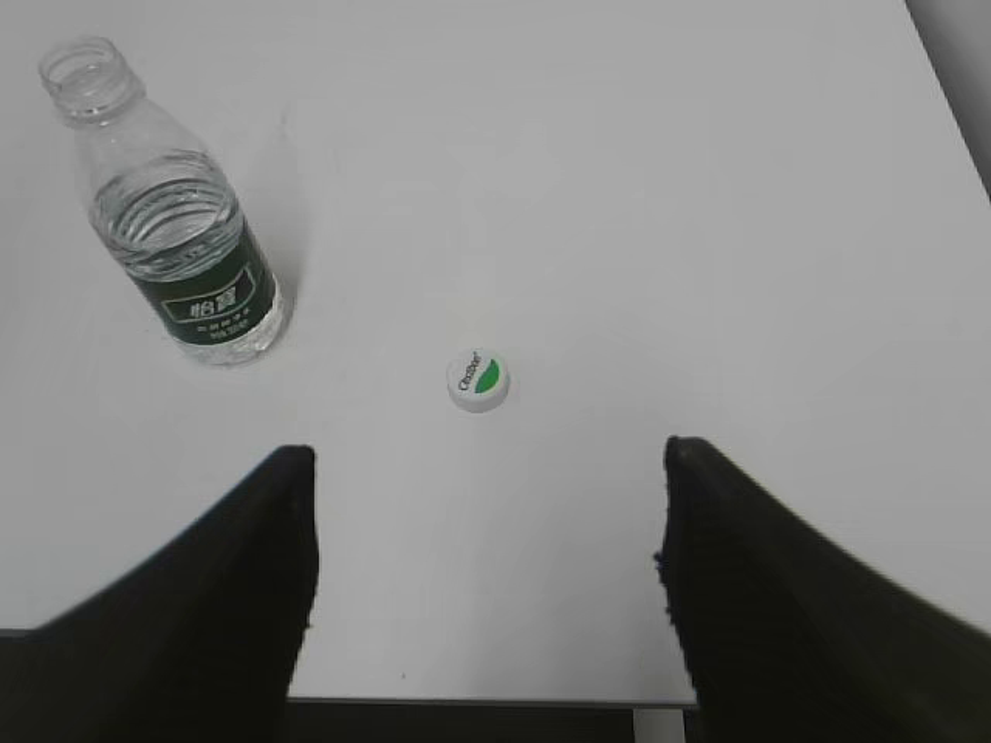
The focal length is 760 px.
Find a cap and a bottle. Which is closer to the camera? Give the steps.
Cap: at (480, 381), depth ≈ 37.1 cm
Bottle: at (175, 232), depth ≈ 31.9 cm
Comparison: 31.9 < 37.1
Closer to the camera: bottle
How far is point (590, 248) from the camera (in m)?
0.435
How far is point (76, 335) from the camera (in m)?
0.408
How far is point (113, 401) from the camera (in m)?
0.387
